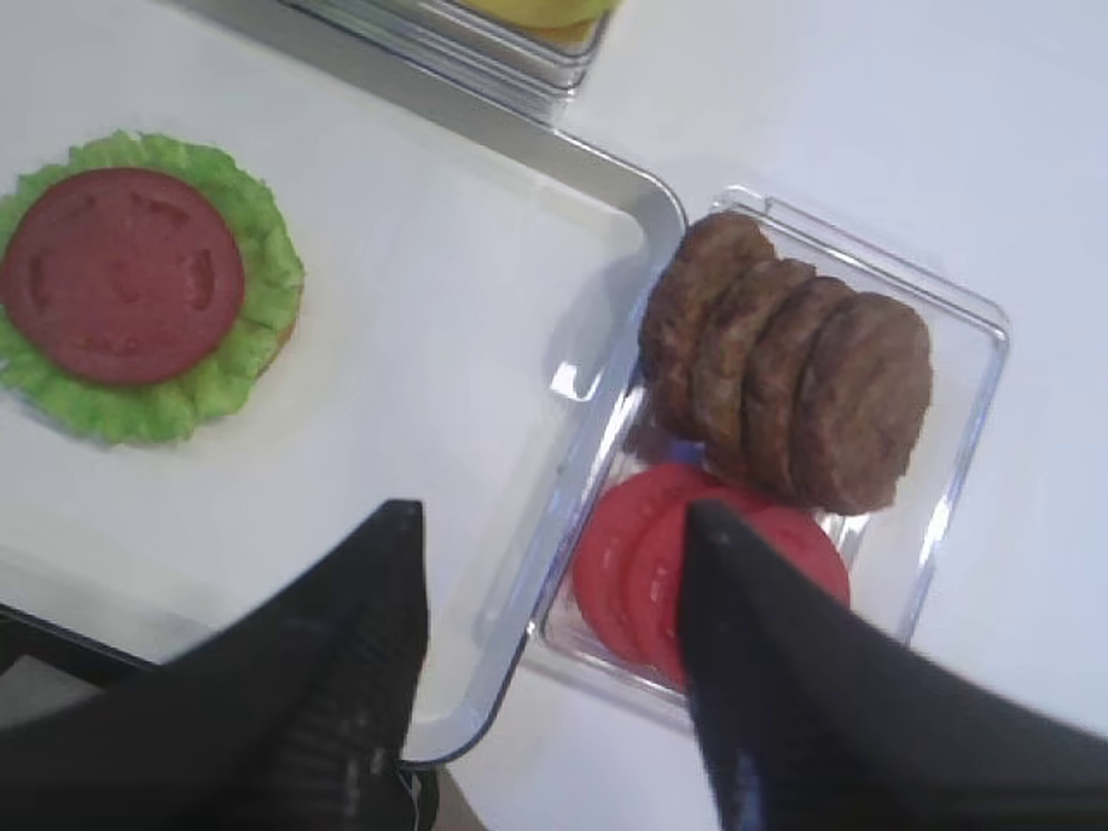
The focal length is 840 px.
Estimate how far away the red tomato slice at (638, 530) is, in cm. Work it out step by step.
Physical span ≈ 7.0 cm
Endpoints: (597, 635), (666, 463)
Apparent span = √((666 - 597)² + (635 - 463)²) = 185 px
Depth = focal length · physical span / apparent span = 840 · 7.0 / 185 = 31.8 cm
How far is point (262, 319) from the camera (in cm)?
32.1
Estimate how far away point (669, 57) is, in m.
0.391
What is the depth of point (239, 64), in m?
0.357
